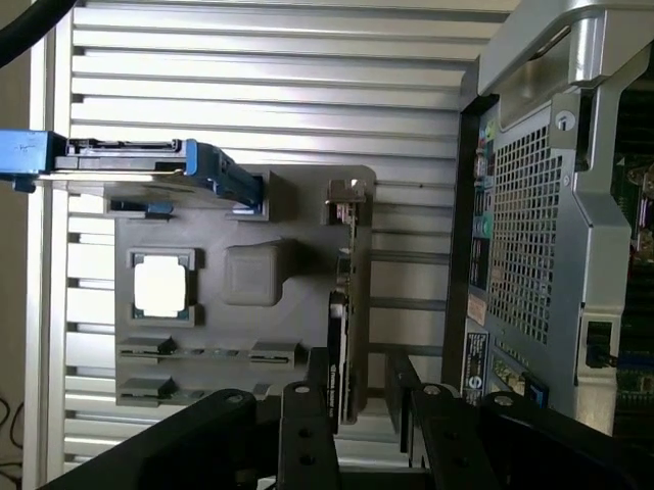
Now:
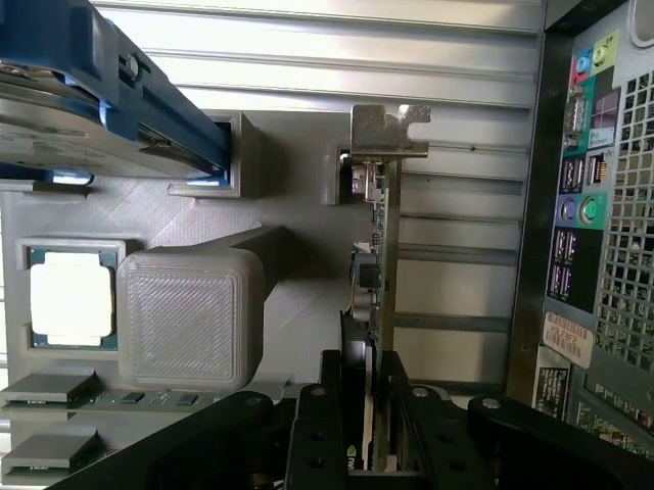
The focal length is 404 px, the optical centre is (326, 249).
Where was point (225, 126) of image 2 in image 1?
[258, 177]
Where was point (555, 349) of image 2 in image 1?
[472, 317]
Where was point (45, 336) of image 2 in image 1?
[142, 310]
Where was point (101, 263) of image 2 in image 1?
[179, 263]
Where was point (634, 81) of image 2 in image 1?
[499, 150]
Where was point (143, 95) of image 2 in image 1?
[227, 175]
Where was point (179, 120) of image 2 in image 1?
[238, 183]
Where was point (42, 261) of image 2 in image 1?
[142, 262]
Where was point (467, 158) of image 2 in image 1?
[417, 192]
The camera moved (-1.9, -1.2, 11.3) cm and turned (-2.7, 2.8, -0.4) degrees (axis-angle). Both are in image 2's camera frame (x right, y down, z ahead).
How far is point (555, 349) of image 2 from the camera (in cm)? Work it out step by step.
In image 1: (472, 317)
Lens distortion: small
Corrected for the turn = (472, 317) rotated by (2.7, -2.8, 0.4) degrees = (449, 298)
Parallax in x = 449 − 555 = -106 px
Pixels from centre = 449 − 326 = 123 px
Depth = (focal length × move right − pixels from centre × move ahead) / parallax = (404 × (-1.9) − 123 × 11.3) / (-106) = (-767.6 − 1389.9) / (-106) = -2157.5 / (-106) = 20.4 cm
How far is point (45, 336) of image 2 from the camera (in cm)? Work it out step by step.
In image 1: (142, 310)
Lens distortion: small
Corrected for the turn = (142, 310) rotated by (2.7, -2.8, 0.4) degrees = (118, 290)
Parallax in x = 118 − 45 = 73 px
Pixels from centre = 118 − 326 = -208 px
Depth = (focal length × move right − pixels from centre × move ahead) / parallax = (404 × (-1.9) − (-208) × 11.3) / 73 = (-767.6 − (-2350.4)) / 73 = 1582.8 / 73 = 21.7 cm
